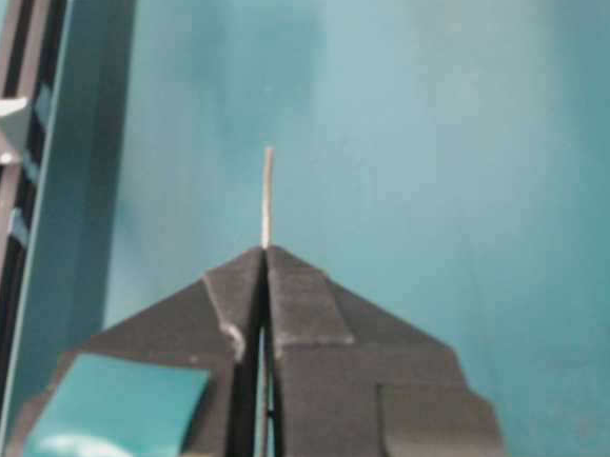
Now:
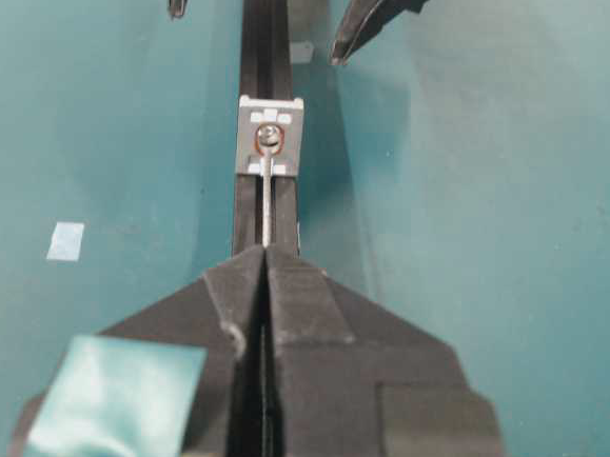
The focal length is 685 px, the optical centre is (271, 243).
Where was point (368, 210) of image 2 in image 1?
[130, 157]
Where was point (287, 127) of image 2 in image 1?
out of view
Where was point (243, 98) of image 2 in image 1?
out of view
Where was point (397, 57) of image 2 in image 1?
out of view
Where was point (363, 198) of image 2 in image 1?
[129, 145]
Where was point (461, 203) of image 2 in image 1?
[215, 144]
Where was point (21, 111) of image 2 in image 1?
out of view
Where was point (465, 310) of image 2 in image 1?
[190, 251]
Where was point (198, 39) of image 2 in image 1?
out of view
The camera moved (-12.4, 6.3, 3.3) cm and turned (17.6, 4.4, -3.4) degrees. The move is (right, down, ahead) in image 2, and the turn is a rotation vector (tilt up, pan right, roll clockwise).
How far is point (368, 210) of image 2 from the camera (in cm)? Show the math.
Same point in image 1: (130, 157)
Lens distortion: small
Corrected for the turn = (130, 157) rotated by (-17.6, -4.4, 3.4) degrees = (72, 359)
Parallax in x = 72 − 368 = -296 px
Pixels from centre = 72 − 271 = -199 px
Depth = (focal length × move right − pixels from centre × move ahead) / parallax = (685 × (-12.4) − (-199) × 3.3) / (-296) = (-8494 − (-656.7)) / (-296) = -7837.3 / (-296) = 26.5 cm
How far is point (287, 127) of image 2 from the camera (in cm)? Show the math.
Same point in image 1: out of view, so can't triangulate
Depth by eye ≈ 20.3 cm
